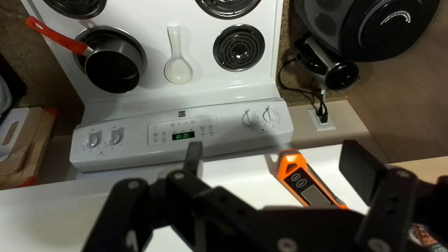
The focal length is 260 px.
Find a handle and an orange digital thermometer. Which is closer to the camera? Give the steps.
Handle: pixel (75, 46), depth ≈ 72.3 cm
Orange digital thermometer: pixel (298, 177), depth ≈ 31.6 cm
Compare the depths: 31.6 < 72.3
Closer to the camera: orange digital thermometer
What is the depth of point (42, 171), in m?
0.914
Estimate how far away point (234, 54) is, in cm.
92.8
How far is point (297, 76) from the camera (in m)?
1.074
